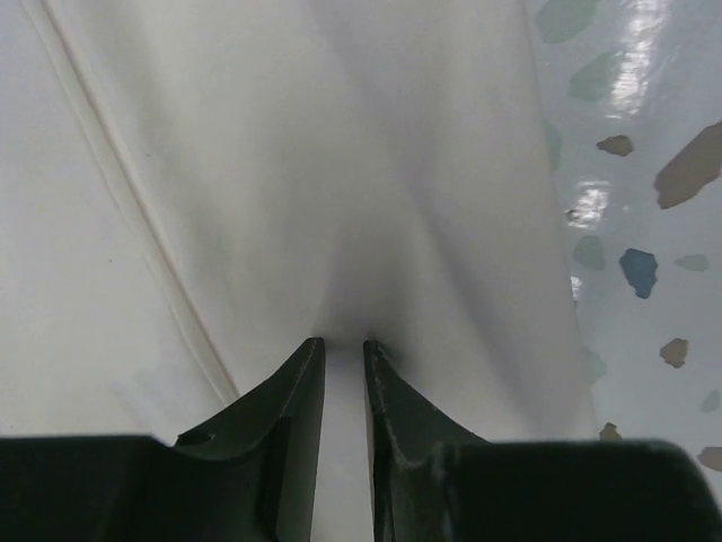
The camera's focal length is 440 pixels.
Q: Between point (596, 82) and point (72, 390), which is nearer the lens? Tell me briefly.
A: In the comparison between point (72, 390) and point (596, 82), the closer to the camera is point (596, 82).
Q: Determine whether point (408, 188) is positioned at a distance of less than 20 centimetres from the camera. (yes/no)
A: Yes
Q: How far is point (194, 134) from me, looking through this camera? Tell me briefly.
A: Point (194, 134) is at a depth of 13.4 centimetres.
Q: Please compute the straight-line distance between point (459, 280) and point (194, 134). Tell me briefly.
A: Point (194, 134) lies at a distance from point (459, 280) of about 9.3 centimetres.
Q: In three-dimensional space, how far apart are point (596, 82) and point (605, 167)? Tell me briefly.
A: Taking depth into account, point (596, 82) and point (605, 167) are 2.2 centimetres apart.
